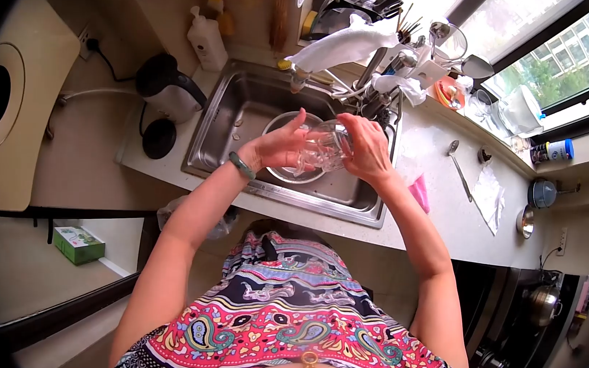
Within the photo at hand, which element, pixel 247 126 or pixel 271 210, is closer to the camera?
pixel 271 210

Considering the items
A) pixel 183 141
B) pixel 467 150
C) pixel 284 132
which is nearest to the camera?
pixel 284 132

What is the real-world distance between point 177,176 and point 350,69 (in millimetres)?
713

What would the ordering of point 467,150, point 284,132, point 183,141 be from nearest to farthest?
1. point 284,132
2. point 183,141
3. point 467,150

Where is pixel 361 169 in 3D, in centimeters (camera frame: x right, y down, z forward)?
(11.3, -2.5, 36.6)

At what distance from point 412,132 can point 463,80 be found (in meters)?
0.323

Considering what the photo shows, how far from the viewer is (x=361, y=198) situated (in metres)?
0.883

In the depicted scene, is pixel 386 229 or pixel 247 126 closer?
pixel 386 229

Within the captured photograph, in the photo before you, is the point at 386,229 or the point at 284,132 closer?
the point at 284,132

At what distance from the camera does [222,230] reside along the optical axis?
0.644m

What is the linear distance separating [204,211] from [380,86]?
19.84 inches

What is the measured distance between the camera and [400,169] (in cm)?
71.0

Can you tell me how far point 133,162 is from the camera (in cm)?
66.5

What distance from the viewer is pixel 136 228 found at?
1.283 metres

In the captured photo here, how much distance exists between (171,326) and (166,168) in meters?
0.597

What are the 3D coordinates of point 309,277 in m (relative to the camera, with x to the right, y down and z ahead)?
(0.027, 0.173, 0.388)

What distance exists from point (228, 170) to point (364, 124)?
9.74 inches

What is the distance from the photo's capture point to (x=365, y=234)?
67.3cm

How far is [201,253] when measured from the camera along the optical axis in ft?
5.049

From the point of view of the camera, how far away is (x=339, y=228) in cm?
68.0

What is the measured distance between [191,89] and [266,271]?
1.600 ft

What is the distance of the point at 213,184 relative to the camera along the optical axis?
368 millimetres

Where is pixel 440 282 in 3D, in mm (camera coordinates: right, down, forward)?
(248, 172, 296)
